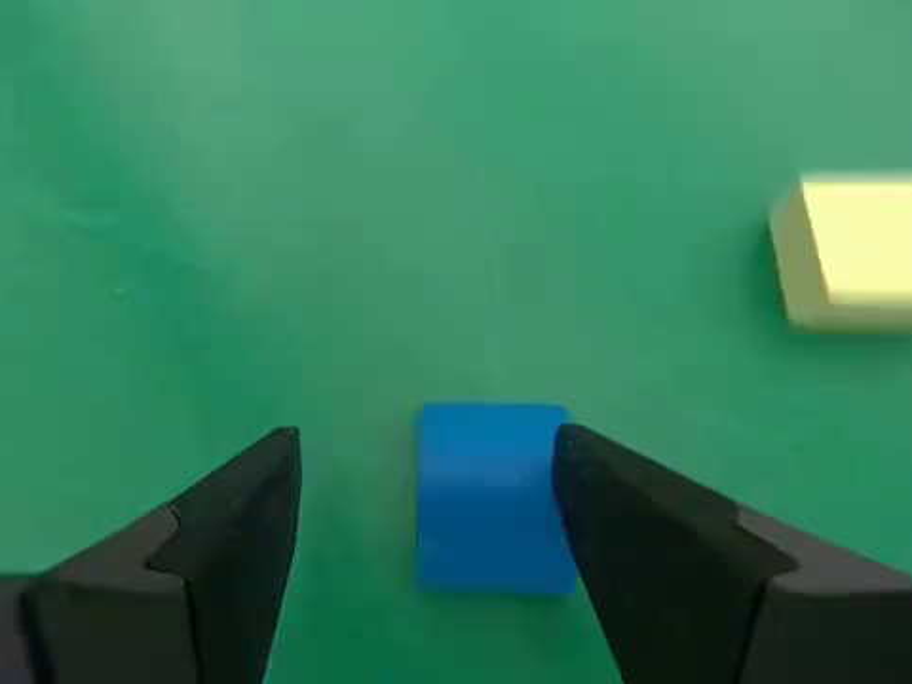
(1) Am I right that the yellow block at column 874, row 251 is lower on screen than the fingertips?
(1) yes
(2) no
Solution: (2)
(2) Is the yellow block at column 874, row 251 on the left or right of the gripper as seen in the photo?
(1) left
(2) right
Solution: (2)
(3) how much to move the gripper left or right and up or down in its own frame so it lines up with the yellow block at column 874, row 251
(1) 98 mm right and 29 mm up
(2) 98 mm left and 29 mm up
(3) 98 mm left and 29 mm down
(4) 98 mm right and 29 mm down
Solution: (1)
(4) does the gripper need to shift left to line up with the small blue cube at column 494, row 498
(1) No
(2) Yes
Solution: (1)
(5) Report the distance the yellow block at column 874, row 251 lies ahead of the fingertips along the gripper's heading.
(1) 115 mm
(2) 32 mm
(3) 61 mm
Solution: (2)
